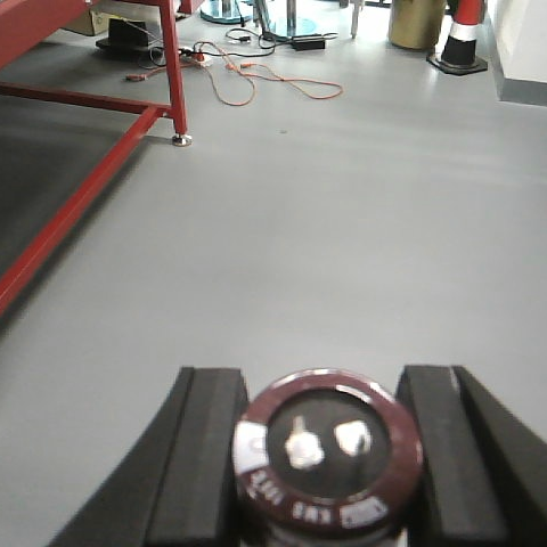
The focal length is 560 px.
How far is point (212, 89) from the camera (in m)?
2.639
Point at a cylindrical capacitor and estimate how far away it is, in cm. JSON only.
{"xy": [327, 452], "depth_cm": 10.0}
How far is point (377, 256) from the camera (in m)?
1.820
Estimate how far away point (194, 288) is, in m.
1.631
